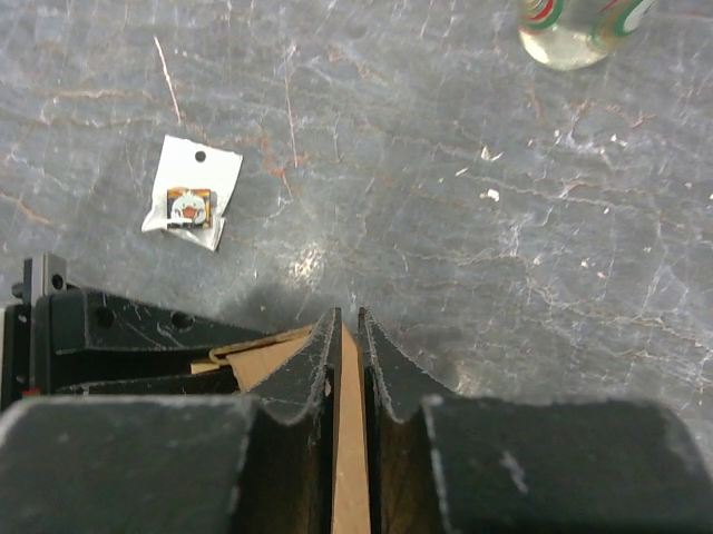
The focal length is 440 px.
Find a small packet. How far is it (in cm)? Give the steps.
Position in the image: (196, 175)
Edge pixels: (180, 237), (204, 146)
Span in pixels = sqrt((204 - 180)**2 + (237 - 146)**2) = 94 px
Physical span ~ 6.1 cm
Distance from the camera = focal length * physical span / span in pixels = 440 * 6.1 / 94 = 28.6 cm
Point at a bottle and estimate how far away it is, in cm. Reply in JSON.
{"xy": [568, 33], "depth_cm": 21.6}
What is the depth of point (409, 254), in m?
0.261
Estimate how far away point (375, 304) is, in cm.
26.2
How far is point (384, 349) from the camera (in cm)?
10.6
